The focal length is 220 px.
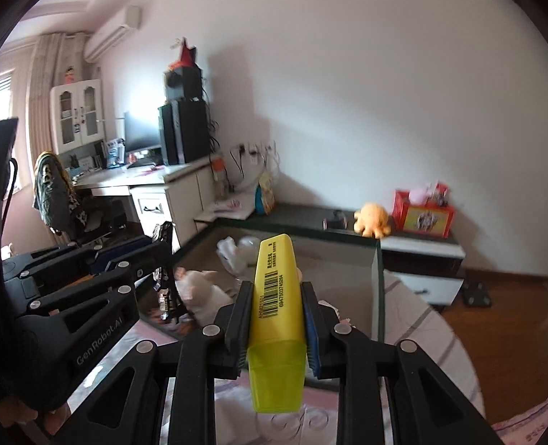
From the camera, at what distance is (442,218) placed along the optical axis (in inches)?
36.03

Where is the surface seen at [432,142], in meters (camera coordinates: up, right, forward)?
(0.459, 0.883, 0.950)

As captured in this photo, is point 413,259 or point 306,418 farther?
point 413,259

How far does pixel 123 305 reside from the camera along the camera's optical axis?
83 millimetres

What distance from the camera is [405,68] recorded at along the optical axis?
2.726ft

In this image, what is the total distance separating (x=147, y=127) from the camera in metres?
1.302

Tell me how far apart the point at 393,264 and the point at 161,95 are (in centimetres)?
187.7

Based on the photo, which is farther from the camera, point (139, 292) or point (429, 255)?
point (429, 255)

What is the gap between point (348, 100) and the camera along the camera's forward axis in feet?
3.359

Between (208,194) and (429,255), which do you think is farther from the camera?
(208,194)

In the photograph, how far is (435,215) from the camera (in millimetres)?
924

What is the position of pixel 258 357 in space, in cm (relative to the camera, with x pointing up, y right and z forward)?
(-5.4, -0.6, 7.7)

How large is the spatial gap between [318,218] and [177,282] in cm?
102.8

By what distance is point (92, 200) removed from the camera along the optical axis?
50.61 inches

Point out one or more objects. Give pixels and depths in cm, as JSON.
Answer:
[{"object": "yellow highlighter", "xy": [277, 304], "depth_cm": 9.4}, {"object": "pale cloth", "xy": [423, 332], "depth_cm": 20.0}]

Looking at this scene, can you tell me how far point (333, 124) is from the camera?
1.106 metres

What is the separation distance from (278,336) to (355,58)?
132.4 cm

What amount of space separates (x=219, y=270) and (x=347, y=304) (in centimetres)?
19.4
